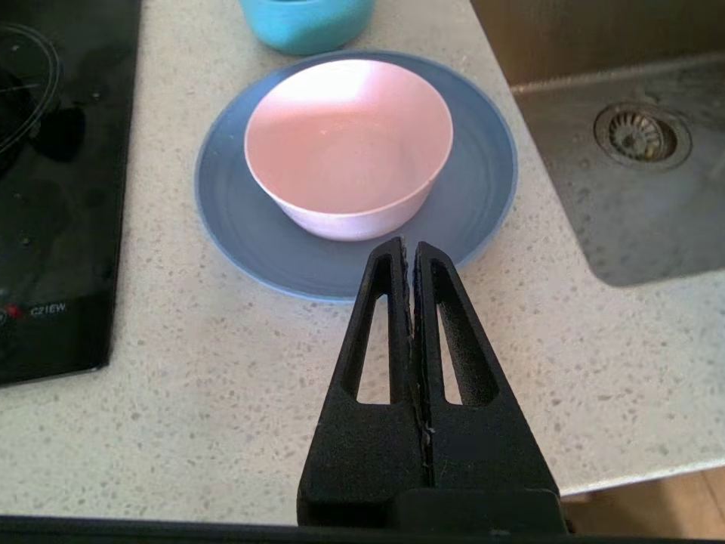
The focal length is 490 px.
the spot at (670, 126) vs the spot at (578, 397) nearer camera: The spot at (578, 397)
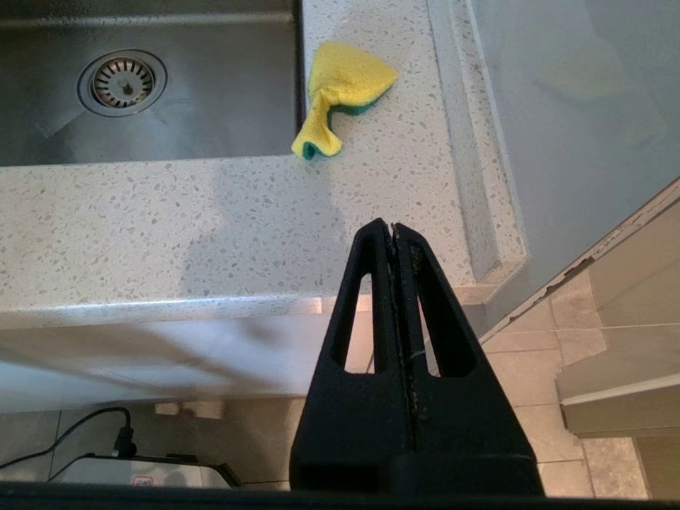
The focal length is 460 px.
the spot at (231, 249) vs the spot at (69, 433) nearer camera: The spot at (231, 249)
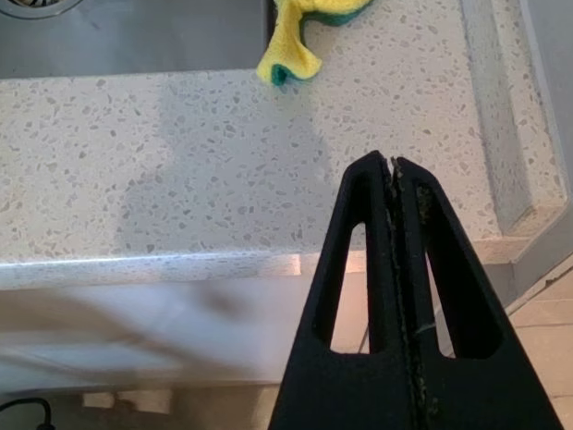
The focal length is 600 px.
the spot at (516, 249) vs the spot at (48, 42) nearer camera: The spot at (516, 249)
